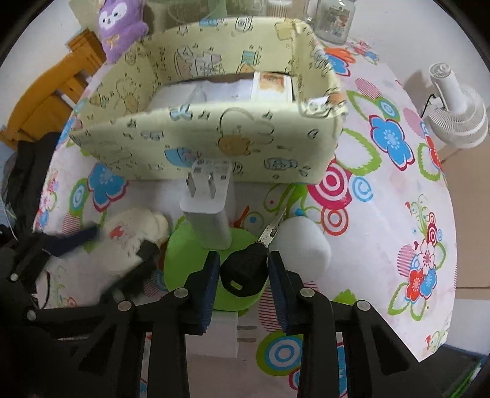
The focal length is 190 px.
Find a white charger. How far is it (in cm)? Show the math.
Position in the image: (208, 205)
Endpoints: (179, 205), (225, 205)
Size in the image = 225 - 179 = 46 px
Real size: about 2.7 cm
Distance from the camera = focal length * real size / size in the image = 190 * 2.7 / 46 = 11.2 cm
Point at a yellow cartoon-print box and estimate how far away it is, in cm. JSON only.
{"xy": [245, 143], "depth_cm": 10.7}
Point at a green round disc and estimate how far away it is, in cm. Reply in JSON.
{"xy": [183, 260], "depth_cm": 15.5}
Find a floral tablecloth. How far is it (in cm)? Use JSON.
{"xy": [382, 214], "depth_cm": 15.9}
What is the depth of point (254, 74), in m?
0.18
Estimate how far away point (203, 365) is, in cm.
13.6
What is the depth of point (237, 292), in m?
0.12
